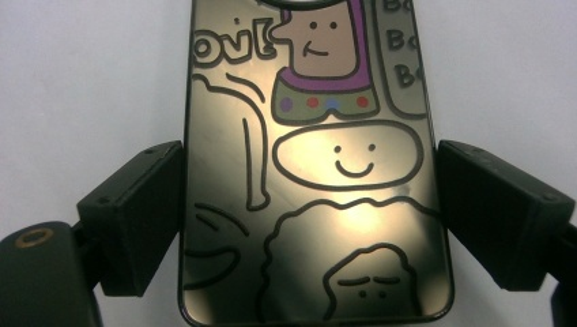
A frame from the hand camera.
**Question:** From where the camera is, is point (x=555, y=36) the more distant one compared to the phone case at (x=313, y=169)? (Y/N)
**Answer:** Y

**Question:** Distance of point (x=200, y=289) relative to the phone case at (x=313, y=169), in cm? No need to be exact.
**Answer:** 4

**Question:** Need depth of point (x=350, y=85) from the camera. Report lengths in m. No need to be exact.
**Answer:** 0.10

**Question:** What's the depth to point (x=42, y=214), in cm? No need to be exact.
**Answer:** 10

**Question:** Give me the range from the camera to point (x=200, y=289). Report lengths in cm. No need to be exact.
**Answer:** 7

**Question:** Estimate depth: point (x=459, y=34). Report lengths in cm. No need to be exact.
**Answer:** 12

